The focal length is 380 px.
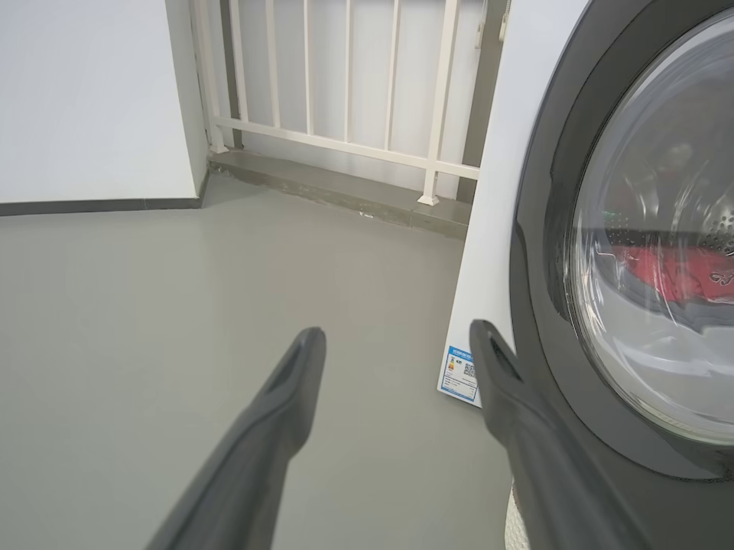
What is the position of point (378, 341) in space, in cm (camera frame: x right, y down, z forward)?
(2.6, 14.2, 81.8)

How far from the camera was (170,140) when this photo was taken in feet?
4.308

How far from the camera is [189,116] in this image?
136.2 centimetres

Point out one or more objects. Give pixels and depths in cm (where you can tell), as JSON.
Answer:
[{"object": "clothes", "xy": [683, 276]}, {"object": "blue sticker", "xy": [460, 373], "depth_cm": 64.5}, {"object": "white railing", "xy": [348, 77], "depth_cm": 123.4}, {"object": "door", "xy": [553, 343]}]

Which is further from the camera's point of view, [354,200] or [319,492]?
[354,200]

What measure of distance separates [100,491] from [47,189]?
1197 mm

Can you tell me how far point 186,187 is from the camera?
1.385 meters

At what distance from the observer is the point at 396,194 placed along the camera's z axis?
4.482 feet

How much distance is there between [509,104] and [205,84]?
1.412 m

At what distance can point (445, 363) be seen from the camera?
2.134 feet

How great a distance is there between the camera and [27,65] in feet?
3.778

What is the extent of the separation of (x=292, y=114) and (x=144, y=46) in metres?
0.485

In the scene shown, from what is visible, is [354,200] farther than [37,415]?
Yes

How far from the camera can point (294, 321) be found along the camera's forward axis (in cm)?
86.3

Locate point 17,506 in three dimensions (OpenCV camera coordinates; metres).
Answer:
(-0.452, 0.299, 0.510)

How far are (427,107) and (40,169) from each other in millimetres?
1270

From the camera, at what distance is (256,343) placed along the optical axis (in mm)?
798

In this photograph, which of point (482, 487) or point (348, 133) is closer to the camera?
point (482, 487)
